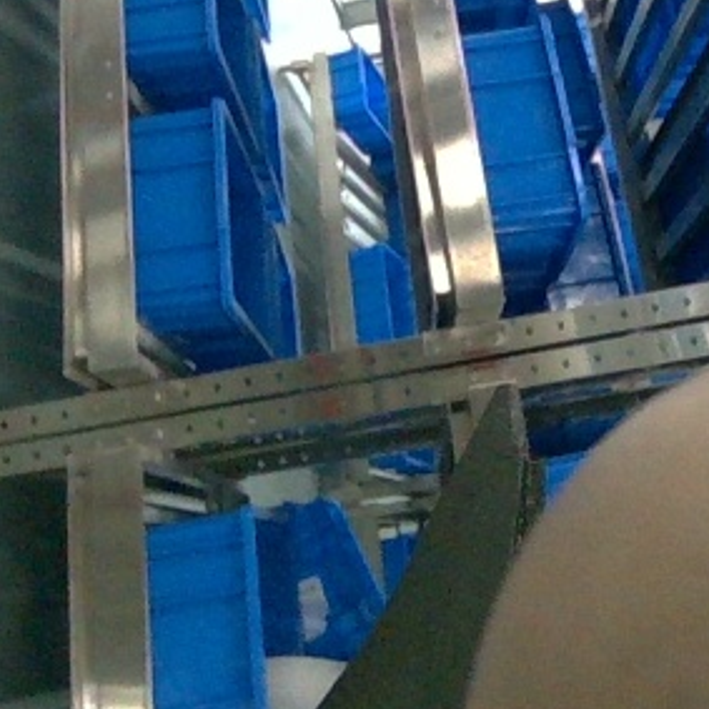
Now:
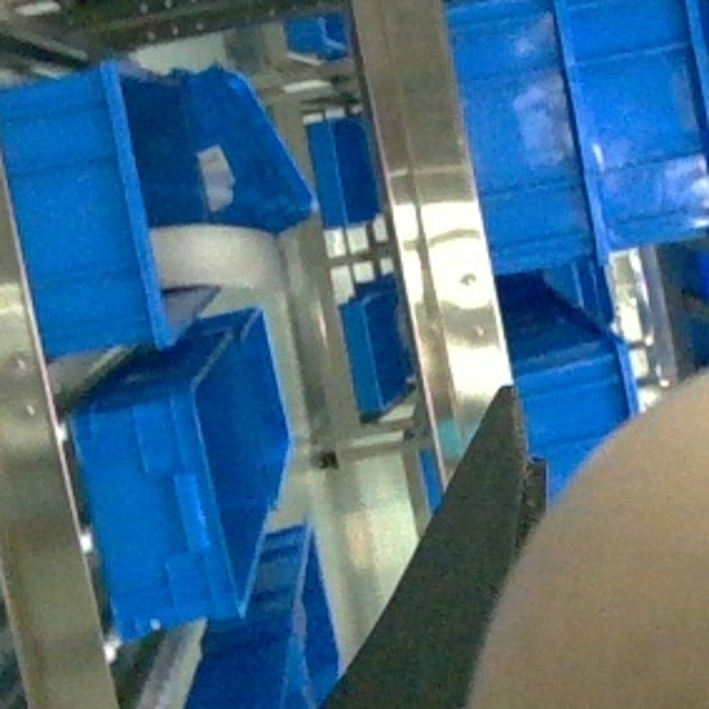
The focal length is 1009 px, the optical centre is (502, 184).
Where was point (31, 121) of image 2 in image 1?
[177, 558]
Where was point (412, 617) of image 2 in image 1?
on the gripper
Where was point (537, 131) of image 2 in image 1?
hidden
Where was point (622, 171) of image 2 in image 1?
hidden
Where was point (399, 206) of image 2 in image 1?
hidden
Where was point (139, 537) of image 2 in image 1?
out of view
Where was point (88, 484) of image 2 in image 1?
out of view
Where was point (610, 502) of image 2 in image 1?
on the gripper
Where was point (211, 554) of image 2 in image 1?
out of view
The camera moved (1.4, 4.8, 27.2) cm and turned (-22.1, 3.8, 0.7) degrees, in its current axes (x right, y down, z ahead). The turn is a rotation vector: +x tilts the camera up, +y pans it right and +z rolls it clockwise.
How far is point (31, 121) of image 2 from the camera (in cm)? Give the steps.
Match in image 1: (177, 558)
Lens distortion: small
With the camera's turn undone = (177, 558) rotated by (22.1, -3.8, -0.7) degrees = (126, 161)
Parallax in x = 126 - 31 = 95 px
Pixels from centre = 126 - 502 = -376 px
Depth = (focal length · move right - pixels from centre · move ahead) / parallax = (1009 · 1.4 - (-376) · 27.2) / 95 = (1412.6 - (-10227.2)) / 95 = 11639.8 / 95 = 122.5 cm
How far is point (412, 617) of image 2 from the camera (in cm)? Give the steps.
Match in image 1: it moves with the camera, so can't triangulate
Depth by eye ≈ 7.6 cm
